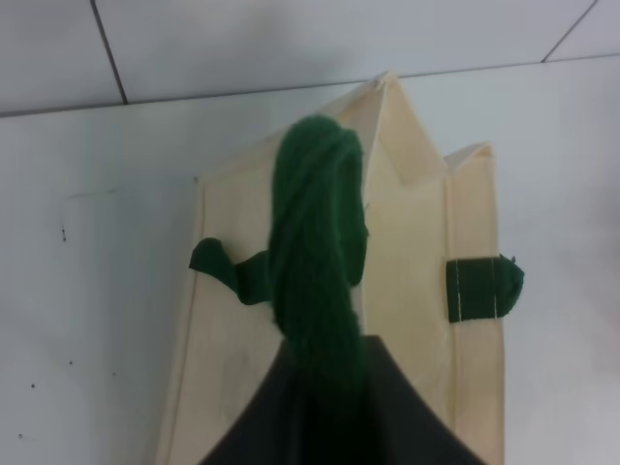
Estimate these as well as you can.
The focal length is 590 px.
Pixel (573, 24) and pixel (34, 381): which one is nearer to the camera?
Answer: Pixel (34, 381).
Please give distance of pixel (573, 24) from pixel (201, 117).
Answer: ~13.0 inches.
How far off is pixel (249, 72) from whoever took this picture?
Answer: ~19.5 inches.
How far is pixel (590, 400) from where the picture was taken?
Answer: ~19.0 inches.
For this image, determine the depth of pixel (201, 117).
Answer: ~20.1 inches.
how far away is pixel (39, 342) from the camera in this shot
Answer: ~17.7 inches.
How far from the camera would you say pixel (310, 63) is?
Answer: ~19.6 inches.
